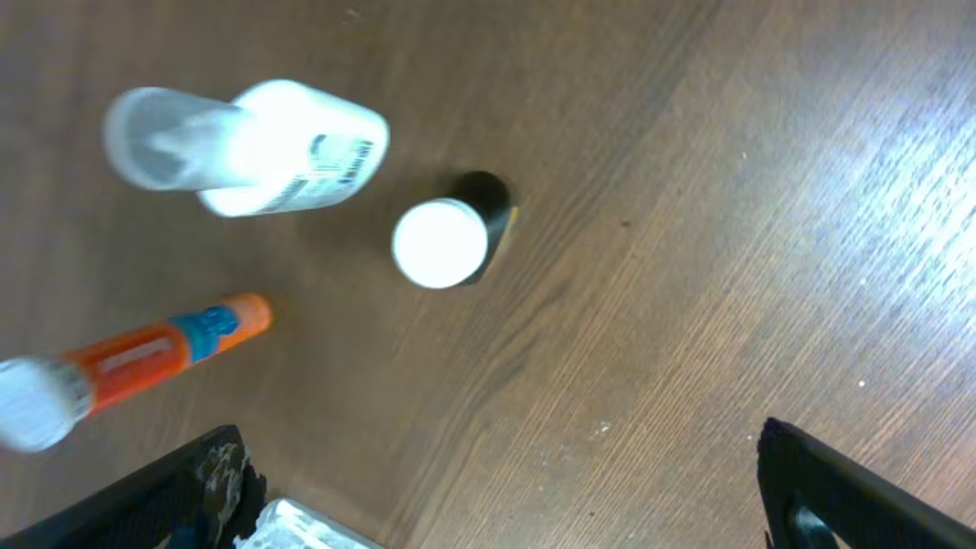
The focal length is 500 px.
> Along the approach axis only, how far from the fingertips to the white cap at (443, 231) (inches)? Round it. Number only.
3
> Can you see if the white cap at (443, 231) is left of the fingertips?
Yes
